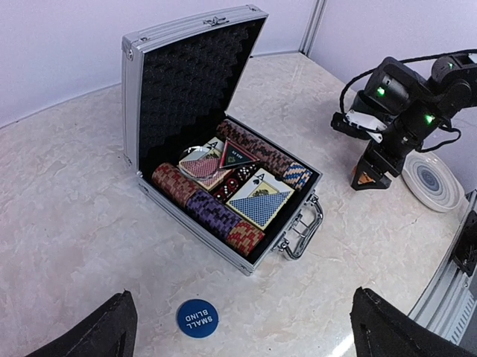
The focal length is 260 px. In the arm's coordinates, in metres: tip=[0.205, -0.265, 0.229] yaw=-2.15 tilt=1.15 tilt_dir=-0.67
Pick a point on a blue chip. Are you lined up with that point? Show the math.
Blue chip: at (197, 317)
Going straight down, the gripper lands at: (207, 343)
Error right in the picture ≈ -0.012 m
Error up in the picture ≈ 0.031 m
Picture right, in the arm's axes = (cos(yaw), sin(yaw)) = (cos(-2.15), sin(-2.15)) = (-0.547, -0.837)
Picture up, in the arm's axes = (-sin(yaw), cos(yaw)) = (0.837, -0.547)
Move = error right * picture right + error up * picture up = -0.012 * (-0.547, -0.837) + 0.031 * (0.837, -0.547) = (0.033, -0.007) m
Target = tip + move = (0.205, -0.265) + (0.033, -0.007) = (0.238, -0.272) m
Distance to move = sqrt(0.033^2 + (-0.007)^2) = 0.034 m
Lined up (within 0.02 m)? 0.034 >= 0.02, so no
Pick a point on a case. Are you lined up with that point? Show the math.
Case: at (184, 65)
Going straight down, the gripper lands at: (207, 343)
Error right in the picture ≈ -0.054 m
Error up in the picture ≈ 0.255 m
Picture right, in the arm's axes = (cos(yaw), sin(yaw)) = (cos(-2.15), sin(-2.15)) = (-0.547, -0.837)
Picture up, in the arm's axes = (-sin(yaw), cos(yaw)) = (0.837, -0.547)
Move = error right * picture right + error up * picture up = -0.054 * (-0.547, -0.837) + 0.255 * (0.837, -0.547) = (0.243, -0.094) m
Target = tip + move = (0.205, -0.265) + (0.243, -0.094) = (0.448, -0.359) m
Distance to move = sqrt(0.243^2 + (-0.094)^2) = 0.261 m
Lined up (within 0.02 m)? 0.261 >= 0.02, so no
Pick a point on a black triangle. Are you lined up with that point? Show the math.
Black triangle: at (235, 156)
Going straight down, the gripper lands at: (207, 343)
Error right in the picture ≈ 0.030 m
Error up in the picture ≈ 0.268 m
Picture right, in the arm's axes = (cos(yaw), sin(yaw)) = (cos(-2.15), sin(-2.15)) = (-0.547, -0.837)
Picture up, in the arm's axes = (-sin(yaw), cos(yaw)) = (0.837, -0.547)
Move = error right * picture right + error up * picture up = 0.030 * (-0.547, -0.837) + 0.268 * (0.837, -0.547) = (0.208, -0.172) m
Target = tip + move = (0.205, -0.265) + (0.208, -0.172) = (0.413, -0.437) m
Distance to move = sqrt(0.208^2 + (-0.172)^2) = 0.270 m
Lined up (within 0.02 m)? 0.270 >= 0.02, so no
